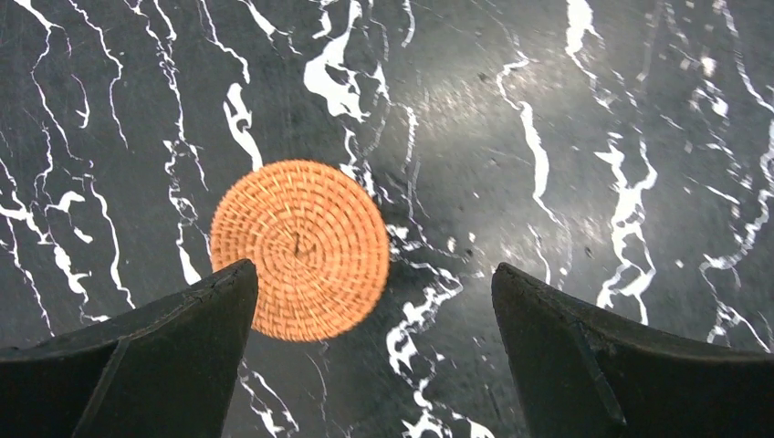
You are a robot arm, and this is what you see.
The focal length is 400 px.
What is the forward (approach-axis) distance from the jaw tips to the wicker coaster at (297,221)? Measure in meters.

0.052m

gripper to the wicker coaster at (297,221): go left or go right?

left

